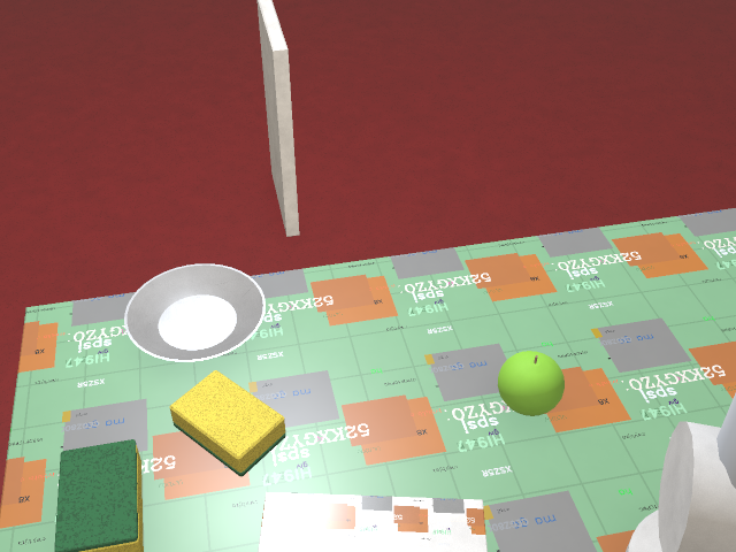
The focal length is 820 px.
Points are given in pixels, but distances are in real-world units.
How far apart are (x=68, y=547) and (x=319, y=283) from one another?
16.98 inches

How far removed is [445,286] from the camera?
3.308ft

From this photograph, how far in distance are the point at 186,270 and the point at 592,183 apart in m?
1.682

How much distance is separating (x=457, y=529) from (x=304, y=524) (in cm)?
13.0

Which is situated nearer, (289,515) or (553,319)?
(289,515)

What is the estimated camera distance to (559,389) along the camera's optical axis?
831 mm

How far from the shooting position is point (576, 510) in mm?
779

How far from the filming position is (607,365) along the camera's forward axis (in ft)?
3.004

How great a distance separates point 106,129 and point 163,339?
6.167ft

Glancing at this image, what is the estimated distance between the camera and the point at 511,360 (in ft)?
2.779

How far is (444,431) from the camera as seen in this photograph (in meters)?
0.845

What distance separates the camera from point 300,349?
0.929 metres

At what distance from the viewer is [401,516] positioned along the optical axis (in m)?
0.708

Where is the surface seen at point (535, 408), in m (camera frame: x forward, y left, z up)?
(0.829, -0.167, -0.133)

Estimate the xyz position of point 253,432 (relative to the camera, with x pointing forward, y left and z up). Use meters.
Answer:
(0.802, 0.112, -0.154)

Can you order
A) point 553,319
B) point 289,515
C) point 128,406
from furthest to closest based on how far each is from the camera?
point 553,319
point 128,406
point 289,515

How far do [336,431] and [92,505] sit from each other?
247 mm

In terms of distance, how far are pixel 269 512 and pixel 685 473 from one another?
337 millimetres

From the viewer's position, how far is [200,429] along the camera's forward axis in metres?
0.805

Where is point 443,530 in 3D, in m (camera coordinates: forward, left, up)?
(0.699, -0.064, -0.215)

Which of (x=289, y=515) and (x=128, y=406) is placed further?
(x=128, y=406)

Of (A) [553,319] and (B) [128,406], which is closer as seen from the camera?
(B) [128,406]

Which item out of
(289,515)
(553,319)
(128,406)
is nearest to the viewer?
(289,515)
